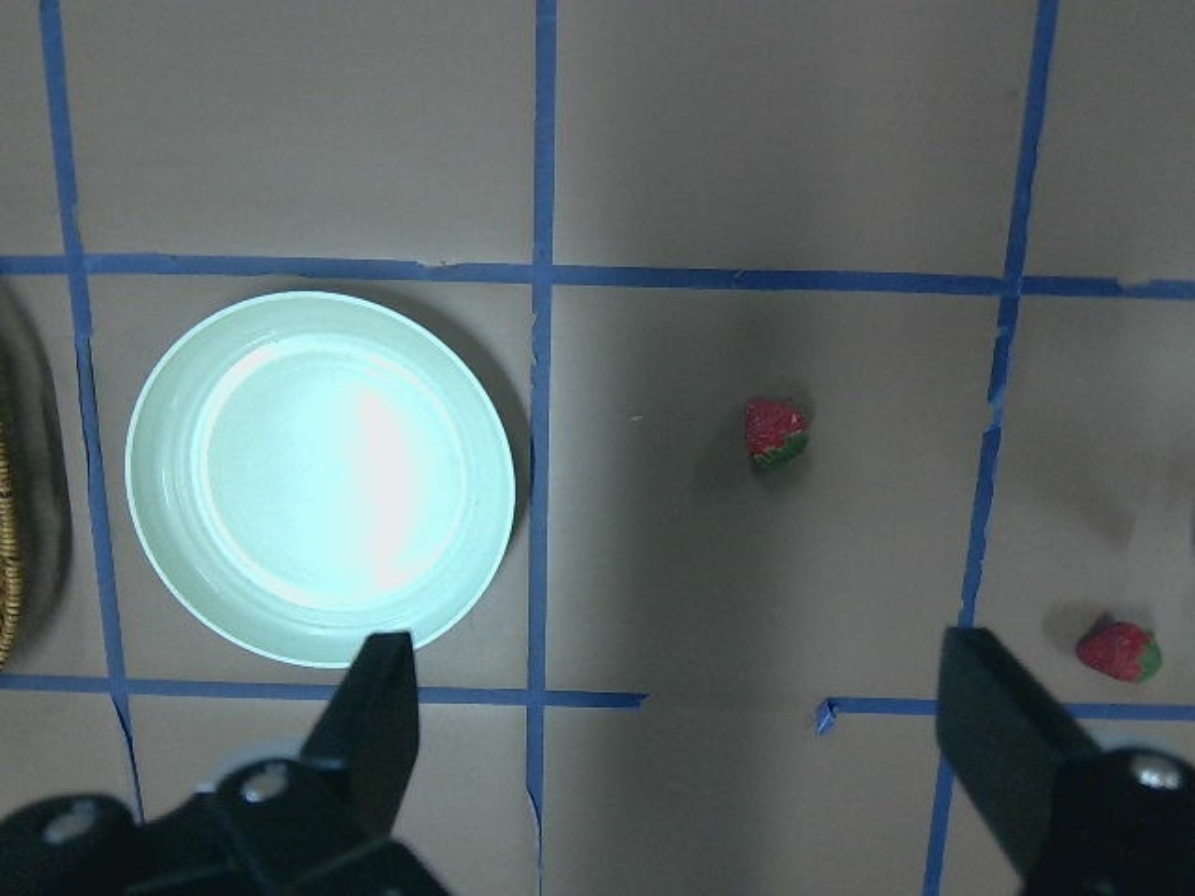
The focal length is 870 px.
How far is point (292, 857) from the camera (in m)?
0.089
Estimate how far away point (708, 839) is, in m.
0.515
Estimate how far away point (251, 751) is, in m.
0.502
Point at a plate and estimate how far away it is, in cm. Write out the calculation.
Position in the image: (322, 475)
Edges: (126, 478), (512, 478)
Apparent span = 512 - 126 = 386 px
Actual span ≈ 19.8 cm
Distance = focal length · actual span / apparent span = 870 · 19.8 / 386 = 44.6 cm
